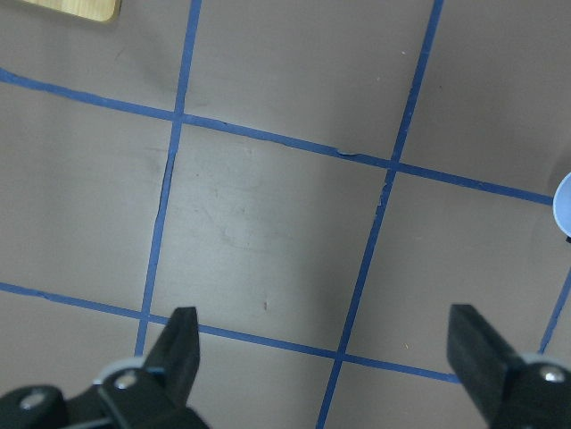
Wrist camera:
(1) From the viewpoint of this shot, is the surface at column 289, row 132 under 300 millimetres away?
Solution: nope
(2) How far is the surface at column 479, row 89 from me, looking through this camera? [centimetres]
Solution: Approximately 44.4 centimetres.
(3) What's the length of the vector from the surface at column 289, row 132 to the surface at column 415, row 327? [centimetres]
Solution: Roughly 27.4 centimetres.
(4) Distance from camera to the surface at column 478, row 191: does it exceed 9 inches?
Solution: yep
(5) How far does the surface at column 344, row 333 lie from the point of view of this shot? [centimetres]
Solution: Close to 50.2 centimetres.
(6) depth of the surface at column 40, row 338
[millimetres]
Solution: Depth: 501 millimetres.
